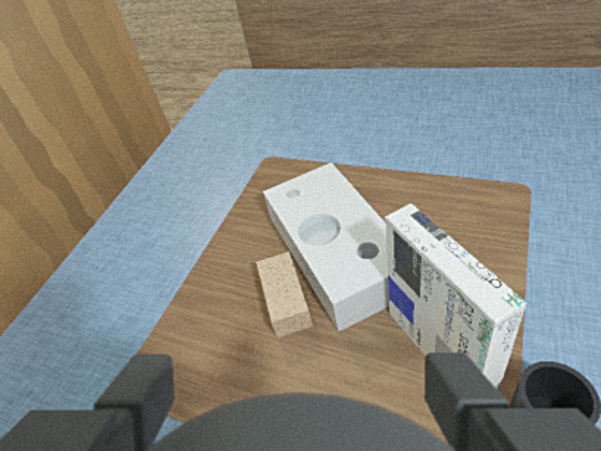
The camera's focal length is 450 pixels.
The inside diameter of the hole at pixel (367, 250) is 20 millimetres.
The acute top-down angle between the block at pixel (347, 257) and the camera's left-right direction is 65°.
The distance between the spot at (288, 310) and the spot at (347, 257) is 70 millimetres.
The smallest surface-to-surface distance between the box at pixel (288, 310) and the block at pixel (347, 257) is 6 millimetres.
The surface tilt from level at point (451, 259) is 0°.
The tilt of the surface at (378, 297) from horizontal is 90°.
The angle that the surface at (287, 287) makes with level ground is 0°.
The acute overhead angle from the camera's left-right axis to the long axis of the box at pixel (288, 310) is 75°.
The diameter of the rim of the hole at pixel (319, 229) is 42 millimetres.
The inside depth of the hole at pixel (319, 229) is 13 millimetres.
